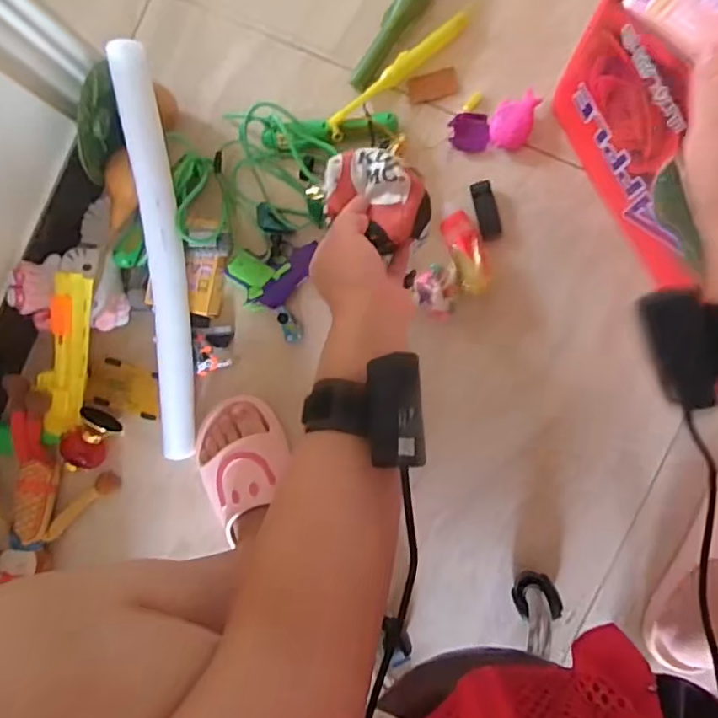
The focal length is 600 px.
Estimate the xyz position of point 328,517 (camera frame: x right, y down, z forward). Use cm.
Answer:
(-1.9, 10.0, 37.9)

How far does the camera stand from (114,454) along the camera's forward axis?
30.20 inches

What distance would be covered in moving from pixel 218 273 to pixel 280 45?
11.37 inches

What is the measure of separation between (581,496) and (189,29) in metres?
0.738

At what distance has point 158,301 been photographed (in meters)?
0.673

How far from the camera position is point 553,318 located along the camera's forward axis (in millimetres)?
708

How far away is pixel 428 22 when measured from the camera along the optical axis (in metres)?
0.708

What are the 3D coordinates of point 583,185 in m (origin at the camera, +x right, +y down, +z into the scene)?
(0.258, -0.199, 0.691)

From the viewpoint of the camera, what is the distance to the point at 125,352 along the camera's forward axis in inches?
29.67

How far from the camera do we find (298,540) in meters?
0.373

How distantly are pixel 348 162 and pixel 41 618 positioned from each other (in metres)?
0.403

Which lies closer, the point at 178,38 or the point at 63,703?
the point at 63,703

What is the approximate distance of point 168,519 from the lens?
0.779 m

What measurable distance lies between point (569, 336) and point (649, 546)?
26.0 centimetres

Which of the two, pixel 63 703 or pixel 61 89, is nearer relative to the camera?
pixel 63 703

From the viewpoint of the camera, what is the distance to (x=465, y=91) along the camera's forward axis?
28.20 inches

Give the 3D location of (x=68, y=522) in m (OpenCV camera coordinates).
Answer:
(-0.377, 0.213, 0.780)

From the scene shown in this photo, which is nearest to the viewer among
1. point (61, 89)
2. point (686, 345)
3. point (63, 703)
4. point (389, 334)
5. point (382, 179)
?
point (63, 703)

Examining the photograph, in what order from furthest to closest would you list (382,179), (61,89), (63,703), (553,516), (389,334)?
(553,516), (61,89), (382,179), (389,334), (63,703)

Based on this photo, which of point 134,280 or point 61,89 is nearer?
point 61,89

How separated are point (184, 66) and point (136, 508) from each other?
0.562m

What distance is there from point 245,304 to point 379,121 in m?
0.265

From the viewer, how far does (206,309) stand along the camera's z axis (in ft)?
2.349
